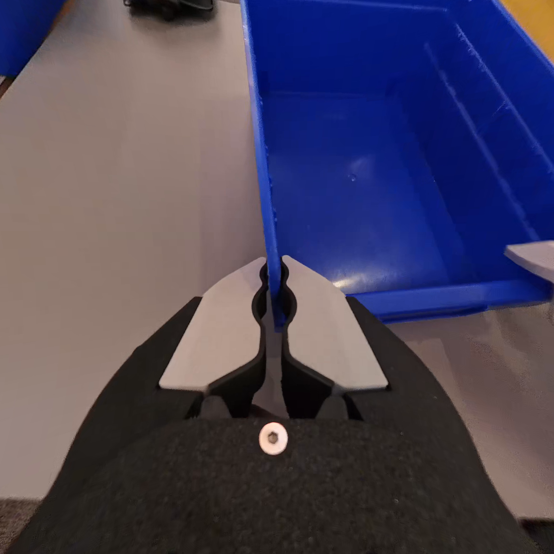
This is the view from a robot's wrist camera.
The range from the camera to the empty blue bin at (389, 185) is 24.1 centimetres.
Comparing the spot at (394, 66) and the grey table at (120, 179), the more distant object is the spot at (394, 66).
The z-distance from the camera to the spot at (389, 148) is 25.9 centimetres.
The depth at the spot at (496, 361) is 18.7 centimetres.
From the empty blue bin at (389, 185) to the grey table at (120, 179) it is 26.4 centimetres.
Depth comparison of the spot at (411, 344) and the spot at (138, 461): the farther is the spot at (411, 344).
